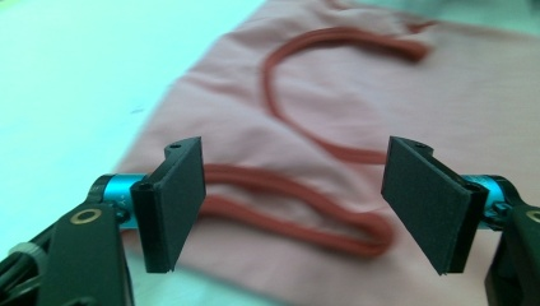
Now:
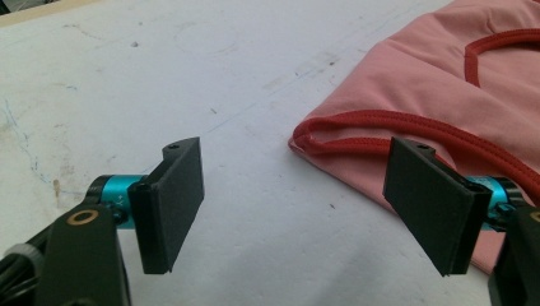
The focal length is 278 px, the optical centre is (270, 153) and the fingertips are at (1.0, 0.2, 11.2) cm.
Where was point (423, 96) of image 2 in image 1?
[204, 140]
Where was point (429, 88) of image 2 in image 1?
[211, 129]
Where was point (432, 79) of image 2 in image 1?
[215, 118]
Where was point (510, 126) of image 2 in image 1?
[280, 150]
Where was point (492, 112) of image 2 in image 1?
[264, 140]
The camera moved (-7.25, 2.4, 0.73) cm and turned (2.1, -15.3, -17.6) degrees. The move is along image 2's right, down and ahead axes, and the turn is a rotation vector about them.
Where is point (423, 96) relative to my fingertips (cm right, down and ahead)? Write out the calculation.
Same point in image 1: (204, 140)
Lens distortion: small
Without the rotation = (204, 140) rotated by (-2.1, 15.3, 17.6) degrees = (284, 143)
Parallax in x = 284 - 423 = -139 px
Pixels from centre = 284 - 270 = 14 px
Depth = (focal length × move right - pixels from centre × move ahead) / parallax = (278 × (-7.25) - 14 × 0.73) / (-139) = (-2015.5 - 10.22) / (-139) = -2025.72 / (-139) = 14.6 cm
Right of the camera = (x - centre x) × depth / focal length = (423 - 270) × 14.6 / 278 = 8.0 cm
Down from the camera = (y - centre y) × depth / focal length = (96 - 153) × 14.6 / 278 = -3.0 cm
From the fingertips = (right, down, depth) - fingertips = (8.0, -3.0, 14.6) - (1.0, 0.2, 11.2) = (7.0, -3.2, 3.4) cm
Between the fingers? no
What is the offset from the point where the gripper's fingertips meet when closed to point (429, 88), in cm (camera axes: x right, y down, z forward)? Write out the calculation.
Same point in image 1: (211, 129)
Lens distortion: small
Without the rotation = (211, 129) rotated by (-2.1, 15.3, 17.6) degrees = (293, 134)
Parallax in x = 293 - 429 = -136 px
Pixels from centre = 293 - 270 = 23 px
Depth = (focal length × move right - pixels from centre × move ahead) / parallax = (278 × (-7.25) - 23 × 0.73) / (-136) = (-2015.5 - 16.79) / (-136) = -2032.29 / (-136) = 14.9 cm
Right of the camera = (x - centre x) × depth / focal length = (429 - 270) × 14.9 / 278 = 8.5 cm
Down from the camera = (y - centre y) × depth / focal length = (88 - 153) × 14.9 / 278 = -3.5 cm
From the fingertips = (right, down, depth) - fingertips = (8.5, -3.5, 14.9) - (1.0, 0.2, 11.2) = (7.5, -3.7, 3.7) cm
Between the fingers? no
